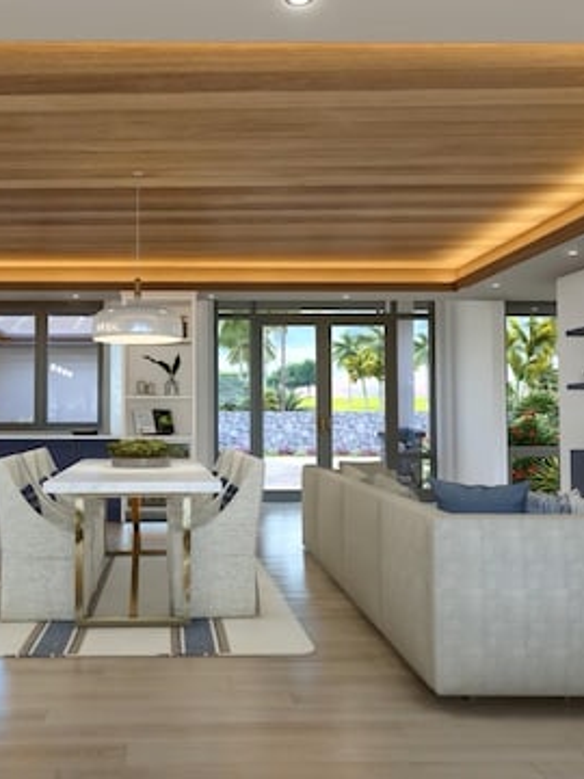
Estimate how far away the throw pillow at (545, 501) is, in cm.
328.7
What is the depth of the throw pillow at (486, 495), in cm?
325.8
